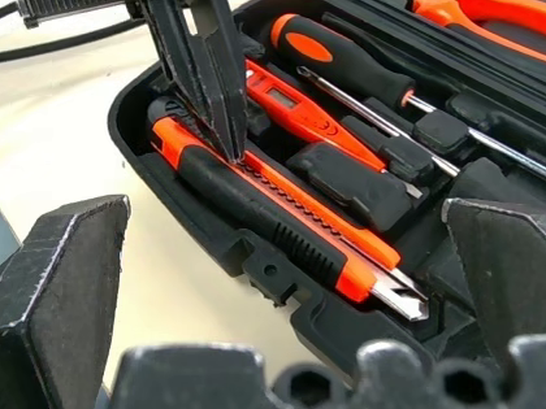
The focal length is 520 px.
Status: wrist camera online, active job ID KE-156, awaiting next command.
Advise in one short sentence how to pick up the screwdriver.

Grip it by its thick handle and lift it gently out of its slot.

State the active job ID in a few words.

KE-156

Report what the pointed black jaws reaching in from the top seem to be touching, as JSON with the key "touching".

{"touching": "utility knife"}

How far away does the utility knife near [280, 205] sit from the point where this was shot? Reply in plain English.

It's about 20.8 centimeters away.

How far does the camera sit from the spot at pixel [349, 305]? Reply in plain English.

18.9 centimeters or so.

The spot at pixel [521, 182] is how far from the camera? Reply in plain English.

Roughly 21.5 centimeters from the viewpoint.

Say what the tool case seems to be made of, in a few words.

Black molded plastic

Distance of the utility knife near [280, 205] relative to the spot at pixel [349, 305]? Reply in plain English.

I get 4.8 centimeters.

